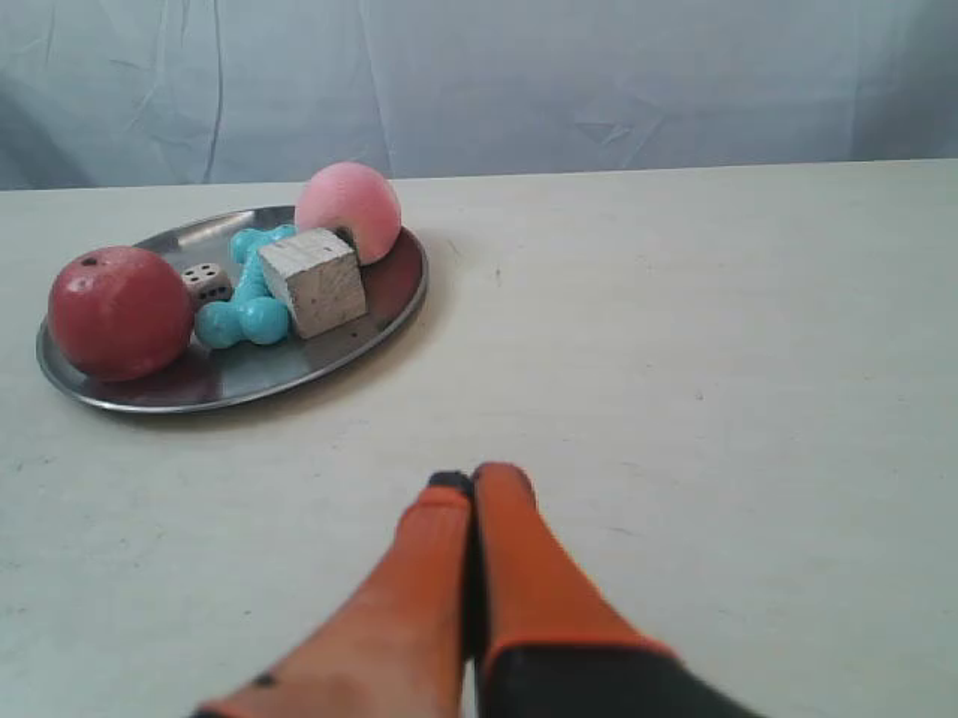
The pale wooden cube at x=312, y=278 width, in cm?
5.9 cm.
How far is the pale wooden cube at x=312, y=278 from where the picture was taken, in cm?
46.9 cm.
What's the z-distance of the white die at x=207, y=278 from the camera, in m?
0.516 m.
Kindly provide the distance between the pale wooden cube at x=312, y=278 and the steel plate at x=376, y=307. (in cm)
5.7 cm.
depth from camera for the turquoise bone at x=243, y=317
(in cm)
47.7 cm.
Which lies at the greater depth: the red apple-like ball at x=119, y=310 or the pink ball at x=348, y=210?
The pink ball.
